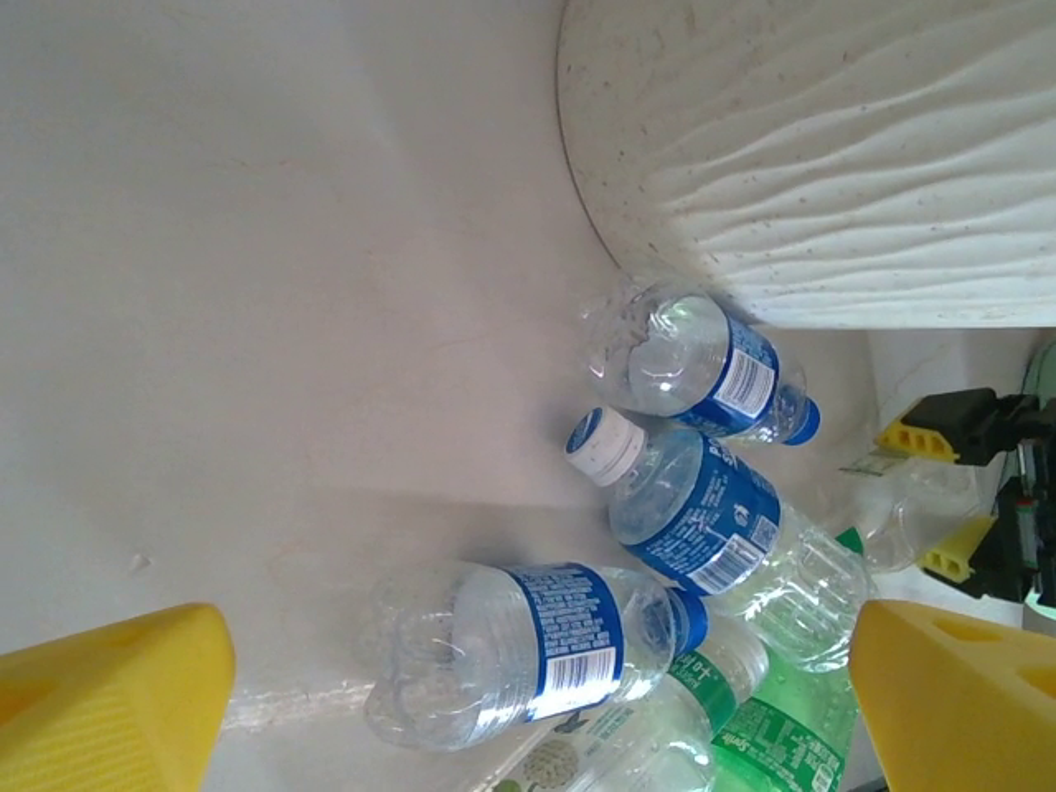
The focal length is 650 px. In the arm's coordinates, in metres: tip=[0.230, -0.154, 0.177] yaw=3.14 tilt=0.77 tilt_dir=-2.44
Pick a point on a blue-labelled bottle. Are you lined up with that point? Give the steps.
Blue-labelled bottle: at (669, 355)
Going straight down, the gripper lands at: (261, 508)
Error right in the image ≈ 0.141 m
Error up in the image ≈ 0.054 m
Image right, in the arm's axes = (cos(yaw), sin(yaw)) = (cos(3.14), sin(3.14)) = (-1.000, 0.002)
Image up, in the arm's axes = (-sin(yaw), cos(yaw)) = (-0.002, -1.000)
Move = error right * image right + error up * image up = 0.141 * (-1.000, 0.002) + 0.054 * (-0.002, -1.000) = (-0.141, -0.054) m
Goal = tip + move = (0.230, -0.154) + (-0.141, -0.054) = (0.089, -0.208) m
Distance to move = sqrt((-0.141)^2 + (-0.054)^2) = 0.151 m
Lined up (within 0.02 m)? 0.151 >= 0.02, so no
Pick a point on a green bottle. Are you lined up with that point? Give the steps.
Green bottle: at (786, 741)
Going straight down, the gripper lands at: (261, 508)
Error right in the image ≈ 0.227 m
Error up in the image ≈ -0.130 m
Image right, in the arm's axes = (cos(yaw), sin(yaw)) = (cos(3.14), sin(3.14)) = (-1.000, 0.002)
Image up, in the arm's axes = (-sin(yaw), cos(yaw)) = (-0.002, -1.000)
Move = error right * image right + error up * image up = 0.227 * (-1.000, 0.002) + (-0.130) * (-0.002, -1.000) = (-0.227, 0.130) m
Goal = tip + move = (0.230, -0.154) + (-0.227, 0.130) = (0.003, -0.024) m
Distance to move = sqrt((-0.227)^2 + 0.130^2) = 0.262 m
Lined up (within 0.02 m)? 0.262 >= 0.02, so no
